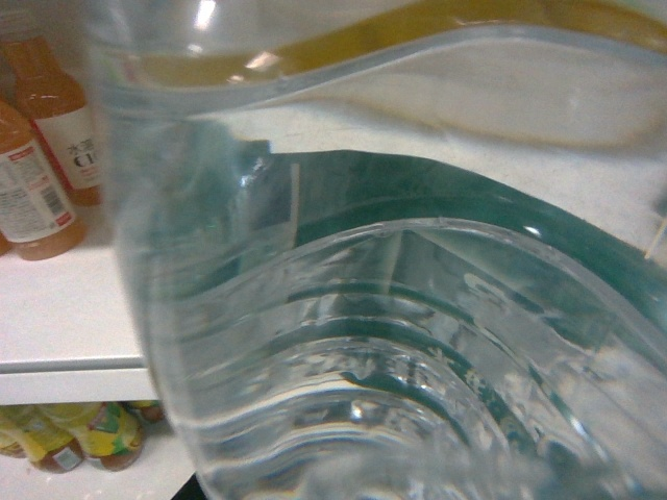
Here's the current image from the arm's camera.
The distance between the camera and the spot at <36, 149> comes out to 35.7 centimetres.
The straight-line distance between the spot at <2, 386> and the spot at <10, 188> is 16.5 centimetres.
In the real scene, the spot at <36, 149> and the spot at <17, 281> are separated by 12.8 centimetres, point to point.
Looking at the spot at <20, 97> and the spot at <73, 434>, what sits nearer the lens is the spot at <20, 97>.
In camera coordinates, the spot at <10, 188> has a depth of 35.3 centimetres.
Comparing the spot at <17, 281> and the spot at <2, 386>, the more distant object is the spot at <17, 281>.
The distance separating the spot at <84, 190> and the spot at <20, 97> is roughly 11.0 centimetres.
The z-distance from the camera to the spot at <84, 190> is 45.5 centimetres.
